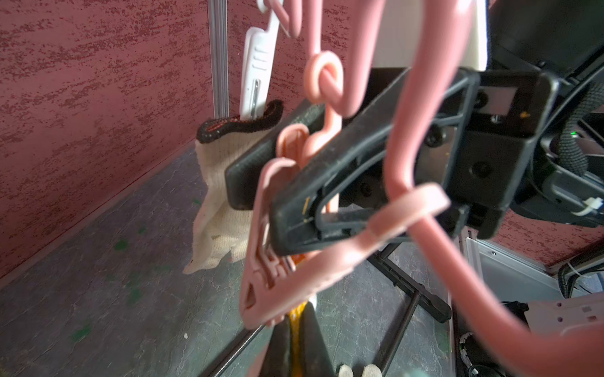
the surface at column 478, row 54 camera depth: 9.4cm
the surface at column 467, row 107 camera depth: 8.3cm
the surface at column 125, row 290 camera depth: 37.5cm
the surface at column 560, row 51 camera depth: 11.8cm
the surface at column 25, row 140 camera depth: 31.3cm
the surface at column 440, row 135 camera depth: 8.3cm
